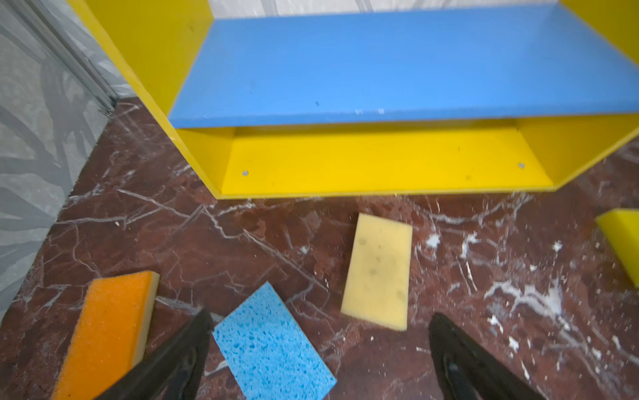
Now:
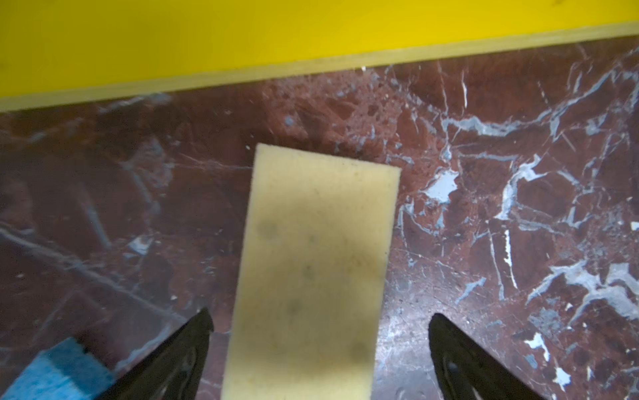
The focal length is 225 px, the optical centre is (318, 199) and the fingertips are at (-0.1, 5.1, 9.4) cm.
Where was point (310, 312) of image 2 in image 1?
[380, 274]
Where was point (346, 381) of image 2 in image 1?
[395, 307]
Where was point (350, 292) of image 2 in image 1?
[395, 268]
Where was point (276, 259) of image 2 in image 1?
[366, 252]
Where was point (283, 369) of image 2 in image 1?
[368, 296]
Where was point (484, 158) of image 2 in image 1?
[450, 231]
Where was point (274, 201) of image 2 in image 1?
[365, 232]
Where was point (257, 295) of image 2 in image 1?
[358, 265]
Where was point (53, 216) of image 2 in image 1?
[272, 234]
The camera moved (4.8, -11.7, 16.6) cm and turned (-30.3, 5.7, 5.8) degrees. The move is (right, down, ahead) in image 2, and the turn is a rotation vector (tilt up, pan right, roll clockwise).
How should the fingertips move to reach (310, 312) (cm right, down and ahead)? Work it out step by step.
In image 1: (380, 274)
Lens distortion: small
Without the rotation = (380, 274) rotated by (30.3, -5.7, -5.8) degrees = (356, 146)
Shift in y = 146 - 312 = -166 px
Pixels from centre = 146 - 199 = -53 px
Depth = (focal length × move down - pixels from centre × move ahead) / shift = (225 × (-11.7) - (-53) × 16.6) / (-166) = (-2632.5 - (-879.8)) / (-166) = -1752.7 / (-166) = 10.6 cm
Right of the camera ≈ -0.3 cm
Down from the camera ≈ 5.0 cm
Offset = (right, down, depth) - fingertips = (-0.3, 5.0, 10.6) - (-0.1, 5.1, 9.4) = (-0.2, -0.1, 1.2) cm
Between the fingers? maybe
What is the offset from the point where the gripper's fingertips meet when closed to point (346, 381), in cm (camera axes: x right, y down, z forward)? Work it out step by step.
In image 1: (395, 307)
Lens distortion: small
Without the rotation = (395, 307) rotated by (30.3, -5.7, -5.8) degrees = (368, 174)
Shift in y = 174 - 381 = -207 px
Pixels from centre = 174 - 199 = -25 px
Depth = (focal length × move down - pixels from centre × move ahead) / shift = (225 × (-11.7) - (-25) × 16.6) / (-207) = (-2632.5 - (-415)) / (-207) = -2217.5 / (-207) = 10.7 cm
Right of the camera ≈ 1.3 cm
Down from the camera ≈ 8.1 cm
Offset = (right, down, depth) - fingertips = (1.3, 8.1, 10.7) - (-0.1, 5.1, 9.4) = (1.4, 3.0, 1.3) cm
Between the fingers? no
